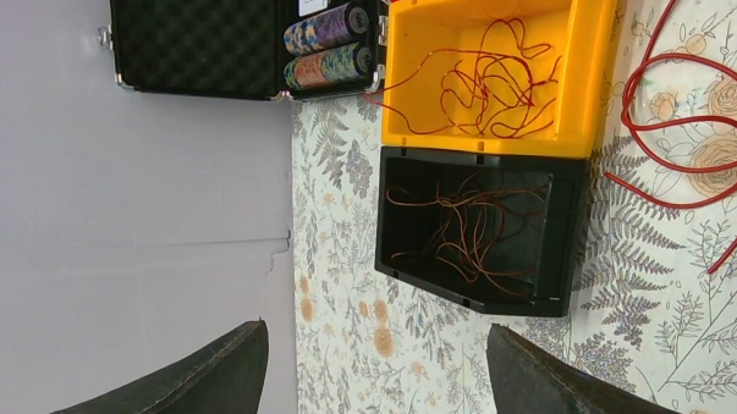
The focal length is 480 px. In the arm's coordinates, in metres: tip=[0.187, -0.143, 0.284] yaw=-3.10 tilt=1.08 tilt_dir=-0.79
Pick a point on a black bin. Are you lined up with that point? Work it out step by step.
Black bin: at (515, 285)
Spot straight below the gripper: (702, 262)
Gap right in the picture ≈ -0.135 m
Gap up in the picture ≈ -0.032 m
Picture right, in the arm's axes = (cos(yaw), sin(yaw)) = (cos(-3.10), sin(-3.10)) = (-0.999, -0.042)
Picture up, in the arm's axes = (-sin(yaw), cos(yaw)) = (0.042, -0.999)
Move = gap right * picture right + gap up * picture up = -0.135 * (-0.999, -0.042) + (-0.032) * (0.042, -0.999) = (0.134, 0.038) m
Target = tip + move = (0.187, -0.143) + (0.134, 0.038) = (0.321, -0.105) m
Distance to move = sqrt(0.134^2 + 0.038^2) = 0.139 m
Lined up (within 0.02 m)? 0.139 >= 0.02, so no
